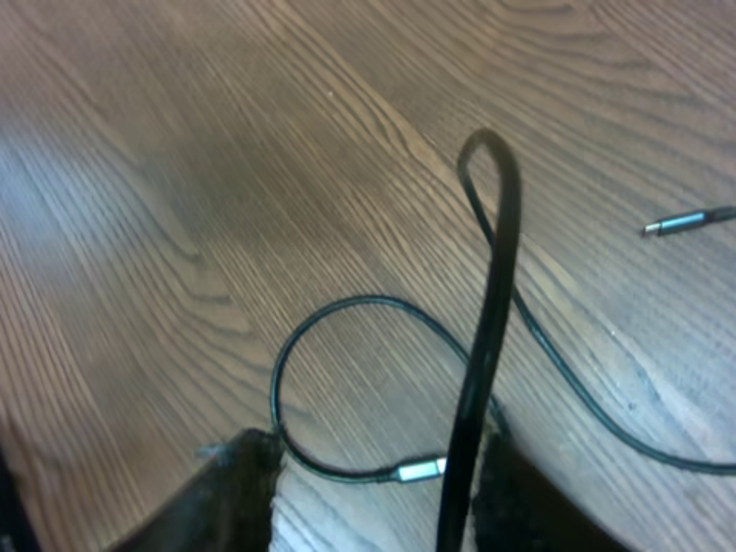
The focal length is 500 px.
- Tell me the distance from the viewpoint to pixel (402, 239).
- 30.2 centimeters.
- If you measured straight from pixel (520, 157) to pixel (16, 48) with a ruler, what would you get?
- 45.8 centimeters.
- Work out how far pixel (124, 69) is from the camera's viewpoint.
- 40.5 centimeters.
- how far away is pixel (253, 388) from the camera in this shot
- 31.3 centimeters.
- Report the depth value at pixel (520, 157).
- 29.0 centimeters.
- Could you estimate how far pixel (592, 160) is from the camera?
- 27.7 centimeters.
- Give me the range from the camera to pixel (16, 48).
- 45.3 centimeters.
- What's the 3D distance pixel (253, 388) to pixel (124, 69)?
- 28.4 centimeters.
